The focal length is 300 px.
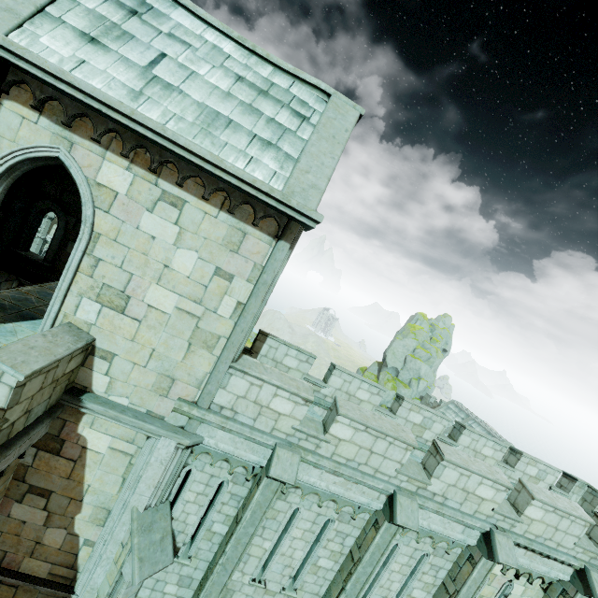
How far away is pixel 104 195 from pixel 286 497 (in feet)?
27.2

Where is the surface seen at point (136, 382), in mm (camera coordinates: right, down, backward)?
(-3624, 1869, -6684)

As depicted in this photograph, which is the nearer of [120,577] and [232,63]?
[232,63]

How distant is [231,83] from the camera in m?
6.11

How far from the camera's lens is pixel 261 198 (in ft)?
18.6

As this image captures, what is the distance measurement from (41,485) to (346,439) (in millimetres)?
7141

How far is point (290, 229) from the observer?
6430mm

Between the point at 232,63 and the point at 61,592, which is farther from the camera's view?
the point at 61,592

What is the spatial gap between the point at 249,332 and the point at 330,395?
5.49 m

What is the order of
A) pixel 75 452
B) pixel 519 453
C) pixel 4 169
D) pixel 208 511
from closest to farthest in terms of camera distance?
pixel 4 169, pixel 75 452, pixel 208 511, pixel 519 453

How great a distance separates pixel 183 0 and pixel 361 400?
39.5 ft

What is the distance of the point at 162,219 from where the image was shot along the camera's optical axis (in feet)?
20.2

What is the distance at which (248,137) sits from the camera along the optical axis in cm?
588

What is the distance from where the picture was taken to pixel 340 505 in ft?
26.2

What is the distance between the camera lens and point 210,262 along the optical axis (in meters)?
6.43

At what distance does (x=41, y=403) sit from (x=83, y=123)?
533 cm

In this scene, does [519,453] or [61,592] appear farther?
[519,453]

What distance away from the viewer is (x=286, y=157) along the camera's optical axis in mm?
6047

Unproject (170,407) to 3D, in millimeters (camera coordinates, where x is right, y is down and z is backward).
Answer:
(-2951, 2500, -6867)

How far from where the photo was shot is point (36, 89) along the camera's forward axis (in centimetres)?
551

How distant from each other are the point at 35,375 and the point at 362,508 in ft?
26.7

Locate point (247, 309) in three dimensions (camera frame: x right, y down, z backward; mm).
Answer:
(-1148, 238, -6617)

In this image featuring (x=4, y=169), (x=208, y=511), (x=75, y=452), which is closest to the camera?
(x=4, y=169)
